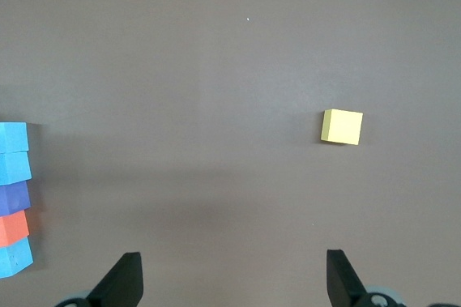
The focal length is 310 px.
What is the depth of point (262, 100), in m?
0.650
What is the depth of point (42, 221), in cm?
66.2
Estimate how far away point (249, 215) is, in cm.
66.7
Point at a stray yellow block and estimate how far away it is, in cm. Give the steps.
Pixel: (343, 125)
Endpoints: (339, 143), (343, 111)
Apparent size = √((343 − 339)² + (143 − 111)²) = 32 px
Actual size ≈ 6.1 cm
Depth = focal length × actual size ÷ apparent size = 310 × 6.1 ÷ 32 = 59.1 cm
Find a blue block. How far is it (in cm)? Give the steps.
Pixel: (11, 165)
Endpoints: (9, 153), (13, 183)
Apparent size = √((13 − 9)² + (183 − 153)²) = 30 px
Actual size ≈ 5.8 cm
Depth = focal length × actual size ÷ apparent size = 310 × 5.8 ÷ 30 = 59.9 cm
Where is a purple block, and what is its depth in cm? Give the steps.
Pixel: (11, 198)
Endpoints: (7, 185), (13, 213)
Apparent size = √((13 − 7)² + (213 − 185)²) = 29 px
Actual size ≈ 5.7 cm
Depth = focal length × actual size ÷ apparent size = 310 × 5.7 ÷ 29 = 60.9 cm
